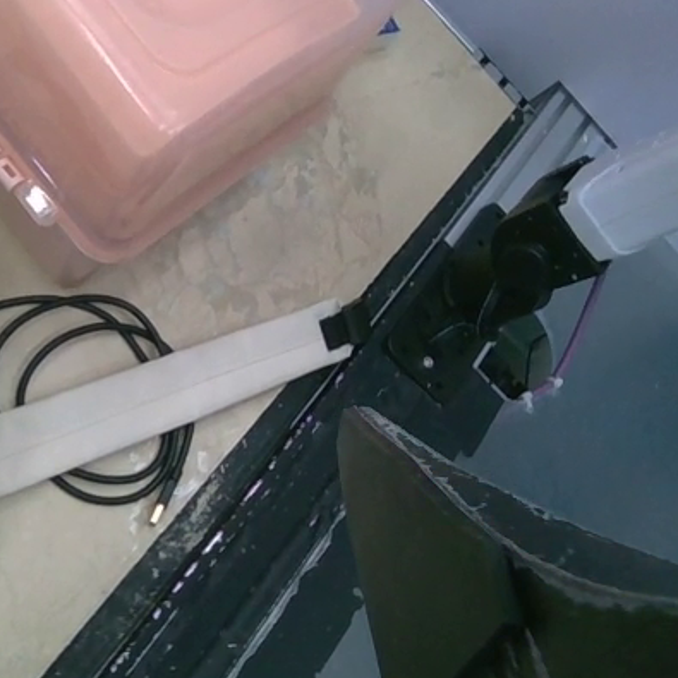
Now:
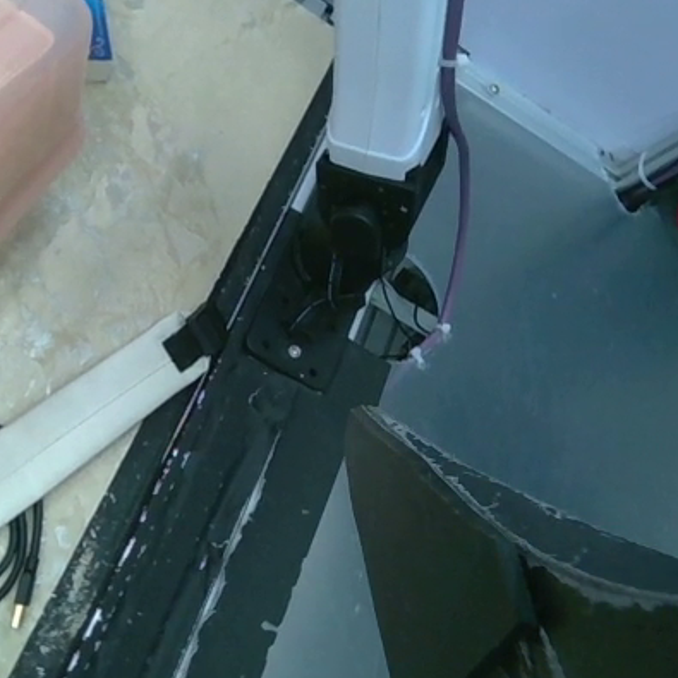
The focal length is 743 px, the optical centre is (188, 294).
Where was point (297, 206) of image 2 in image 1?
[450, 240]
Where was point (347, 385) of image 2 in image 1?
[463, 406]
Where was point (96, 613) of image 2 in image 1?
[217, 535]
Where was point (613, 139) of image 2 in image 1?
out of view
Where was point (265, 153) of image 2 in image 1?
[430, 187]
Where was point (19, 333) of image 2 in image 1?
[201, 278]
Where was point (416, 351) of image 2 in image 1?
[527, 395]
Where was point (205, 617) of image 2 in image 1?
[307, 567]
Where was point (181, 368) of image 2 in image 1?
[329, 347]
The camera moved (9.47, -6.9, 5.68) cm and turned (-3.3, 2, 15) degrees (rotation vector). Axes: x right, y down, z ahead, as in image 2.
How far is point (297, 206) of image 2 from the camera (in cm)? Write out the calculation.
Match in image 1: (450, 240)
Lens distortion: small
With the camera's turn undone = (450, 240) rotated by (3.3, -2, -15) degrees = (395, 135)
Shift in x = 395 - 297 = 98 px
Pixels from centre = 395 - 188 = 207 px
Depth = (focal length * move right - pixels from centre * move ahead) / shift = (743 * 9.47 - 207 * 5.68) / 98 = (7036.21 - 1175.76) / 98 = 5860.45 / 98 = 59.8 cm
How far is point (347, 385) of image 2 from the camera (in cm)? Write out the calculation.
Match in image 1: (463, 406)
Lens distortion: small
With the camera's turn undone = (463, 406) rotated by (3.3, -2, -15) degrees = (447, 292)
Shift in x = 447 - 347 = 100 px
Pixels from centre = 447 - 188 = 259 px
Depth = (focal length * move right - pixels from centre * move ahead) / shift = (743 * 9.47 - 259 * 5.68) / 100 = (7036.21 - 1471.12) / 100 = 5565.09 / 100 = 55.7 cm
